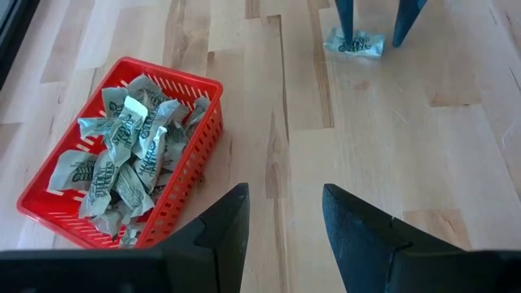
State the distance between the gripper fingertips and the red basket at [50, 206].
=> 210 mm
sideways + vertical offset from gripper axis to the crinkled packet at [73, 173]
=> 163 mm to the left / 36 mm down
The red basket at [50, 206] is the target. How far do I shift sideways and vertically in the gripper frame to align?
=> 182 mm to the left / 60 mm down
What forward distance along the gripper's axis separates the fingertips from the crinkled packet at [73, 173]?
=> 94 mm
